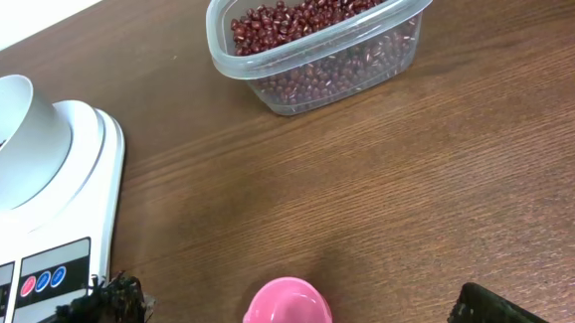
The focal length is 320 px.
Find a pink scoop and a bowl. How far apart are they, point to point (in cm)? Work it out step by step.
Pink scoop: at (288, 317), depth ≈ 18.6 cm
Bowl: at (25, 125), depth ≈ 23.2 cm
Gap across the image ≈ 22.7 cm
Depth gap = 23.2 - 18.6 = 4.6 cm
Straight-line distance = sqrt(gap across the image^2 + depth gap^2) = sqrt(22.7^2 + 4.6^2) = 23.2 cm
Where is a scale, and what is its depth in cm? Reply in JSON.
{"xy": [50, 235], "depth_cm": 25.6}
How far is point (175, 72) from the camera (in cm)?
35.7
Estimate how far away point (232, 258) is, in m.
0.22
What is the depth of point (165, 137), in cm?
30.7
